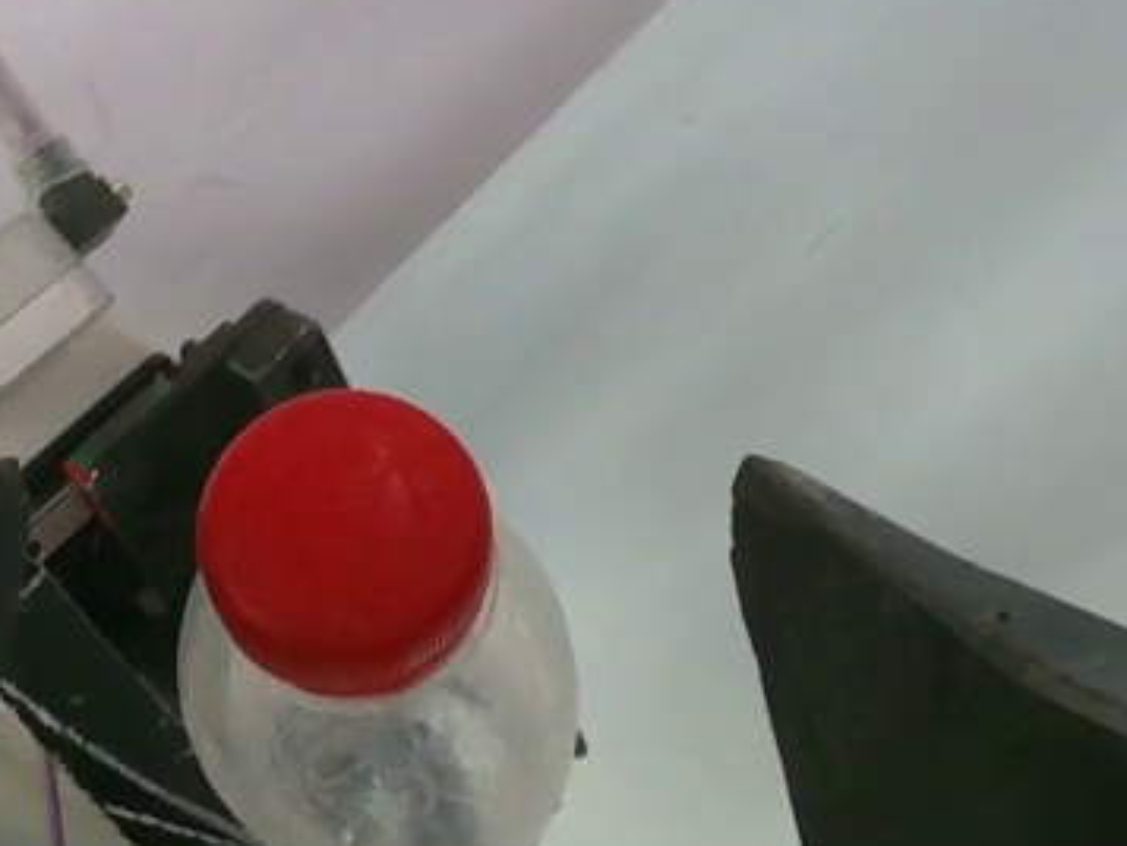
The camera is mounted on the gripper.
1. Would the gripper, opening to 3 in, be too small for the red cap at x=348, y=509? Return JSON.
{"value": false}
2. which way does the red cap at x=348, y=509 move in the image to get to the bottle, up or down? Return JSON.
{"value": "down"}
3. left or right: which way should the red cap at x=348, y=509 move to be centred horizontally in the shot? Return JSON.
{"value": "right"}
